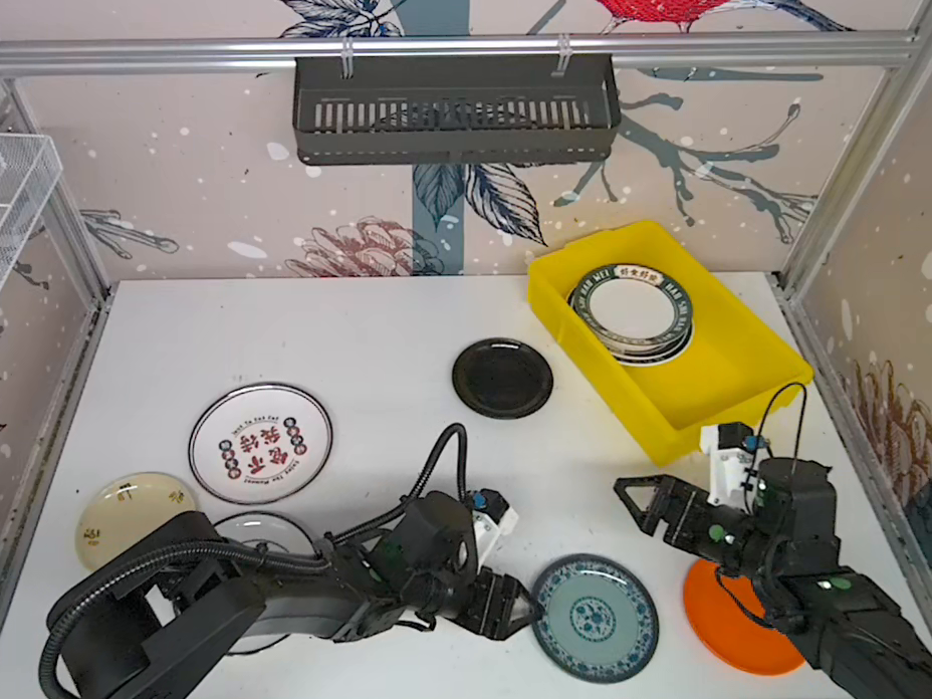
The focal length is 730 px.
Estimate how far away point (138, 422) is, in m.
1.074
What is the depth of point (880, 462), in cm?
106.6
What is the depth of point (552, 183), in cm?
116.5
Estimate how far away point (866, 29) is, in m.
0.968
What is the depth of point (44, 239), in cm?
115.4
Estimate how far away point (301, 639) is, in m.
0.861
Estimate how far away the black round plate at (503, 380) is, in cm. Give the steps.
Opposite edges: (451, 380), (555, 380)
True size ≈ 15.5 cm
Size in pixels = 555 − 451 = 104 px
Distance from the camera = focal length × true size / size in pixels = 730 × 15.5 / 104 = 108.8 cm
